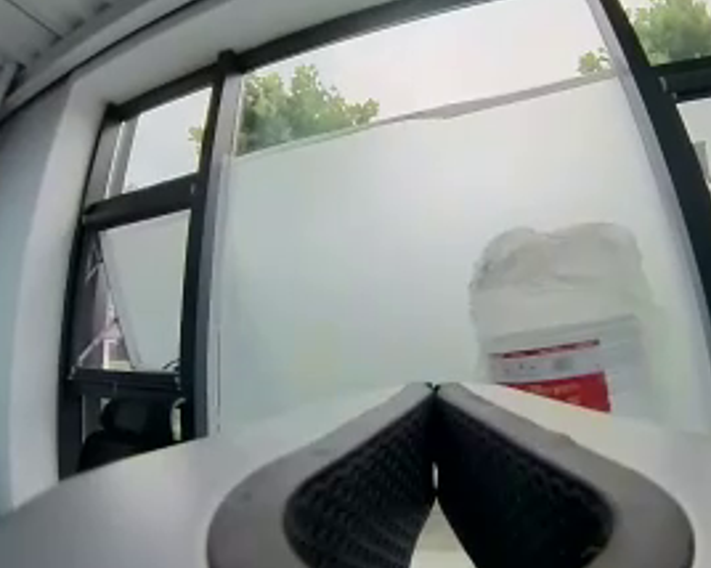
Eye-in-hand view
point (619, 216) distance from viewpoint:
95.9 cm
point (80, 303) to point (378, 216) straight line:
152.6 cm
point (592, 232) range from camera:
43.0 cm
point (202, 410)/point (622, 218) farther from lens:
point (202, 410)
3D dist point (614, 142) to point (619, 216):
23.2 cm
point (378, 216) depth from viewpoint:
125.6 cm
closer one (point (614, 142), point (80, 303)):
point (614, 142)
